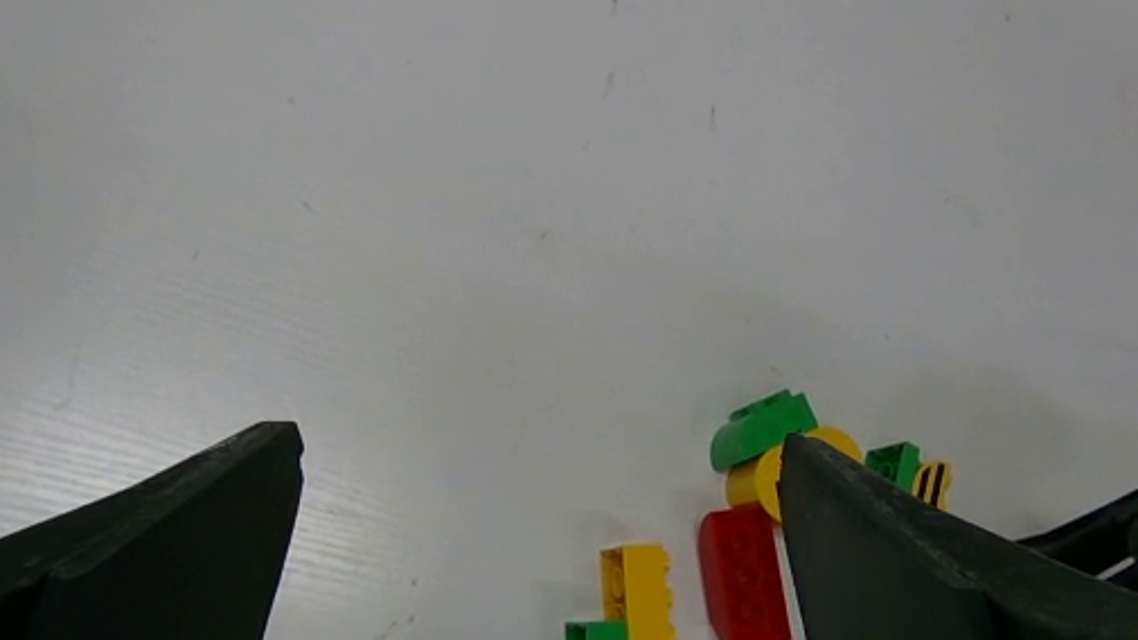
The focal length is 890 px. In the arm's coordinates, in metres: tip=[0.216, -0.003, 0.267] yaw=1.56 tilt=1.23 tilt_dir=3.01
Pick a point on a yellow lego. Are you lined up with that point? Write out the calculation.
Yellow lego: pixel (638, 596)
Going straight down, the gripper lands at: (372, 570)
Gap right in the picture ≈ 0.111 m
Gap up in the picture ≈ -0.010 m
Picture right, in the arm's axes = (cos(yaw), sin(yaw)) = (cos(1.56), sin(1.56)) = (0.011, 1.000)
Picture up, in the arm's axes = (-sin(yaw), cos(yaw)) = (-1.000, 0.011)
Move = gap right * picture right + gap up * picture up = 0.111 * (0.011, 1.000) + (-0.010) * (-1.000, 0.011) = (0.011, 0.111) m
Target = tip + move = (0.216, -0.003) + (0.011, 0.111) = (0.227, 0.108) m
Length of the move = sqrt(0.011^2 + 0.111^2) = 0.112 m
Lined up (within 0.02 m)? 0.112 >= 0.02, so no
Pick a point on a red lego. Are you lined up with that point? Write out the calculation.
Red lego: pixel (738, 557)
Going straight down, the gripper lands at: (372, 570)
Gap right in the picture ≈ 0.166 m
Gap up in the picture ≈ 0.009 m
Picture right, in the arm's axes = (cos(yaw), sin(yaw)) = (cos(1.56), sin(1.56)) = (0.011, 1.000)
Picture up, in the arm's axes = (-sin(yaw), cos(yaw)) = (-1.000, 0.011)
Move = gap right * picture right + gap up * picture up = 0.166 * (0.011, 1.000) + 0.009 * (-1.000, 0.011) = (-0.007, 0.166) m
Target = tip + move = (0.216, -0.003) + (-0.007, 0.166) = (0.209, 0.163) m
Length of the move = sqrt((-0.007)^2 + 0.166^2) = 0.166 m
Lined up (within 0.02 m)? 0.166 >= 0.02, so no
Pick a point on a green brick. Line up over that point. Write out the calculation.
Green brick: pixel (898, 460)
Going straight down, the gripper lands at: (372, 570)
Gap right in the picture ≈ 0.256 m
Gap up in the picture ≈ 0.060 m
Picture right, in the arm's axes = (cos(yaw), sin(yaw)) = (cos(1.56), sin(1.56)) = (0.011, 1.000)
Picture up, in the arm's axes = (-sin(yaw), cos(yaw)) = (-1.000, 0.011)
Move = gap right * picture right + gap up * picture up = 0.256 * (0.011, 1.000) + 0.060 * (-1.000, 0.011) = (-0.057, 0.257) m
Target = tip + move = (0.216, -0.003) + (-0.057, 0.257) = (0.159, 0.254) m
Length of the move = sqrt((-0.057)^2 + 0.257^2) = 0.263 m
Already lined up (within 0.02 m)? 0.263 >= 0.02, so no
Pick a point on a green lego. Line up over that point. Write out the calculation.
Green lego: pixel (758, 427)
Going straight down, the gripper lands at: (372, 570)
Gap right in the picture ≈ 0.173 m
Gap up in the picture ≈ 0.070 m
Picture right, in the arm's axes = (cos(yaw), sin(yaw)) = (cos(1.56), sin(1.56)) = (0.011, 1.000)
Picture up, in the arm's axes = (-sin(yaw), cos(yaw)) = (-1.000, 0.011)
Move = gap right * picture right + gap up * picture up = 0.173 * (0.011, 1.000) + 0.070 * (-1.000, 0.011) = (-0.068, 0.174) m
Target = tip + move = (0.216, -0.003) + (-0.068, 0.174) = (0.148, 0.171) m
Length of the move = sqrt((-0.068)^2 + 0.174^2) = 0.187 m
Already lined up (within 0.02 m)? 0.187 >= 0.02, so no
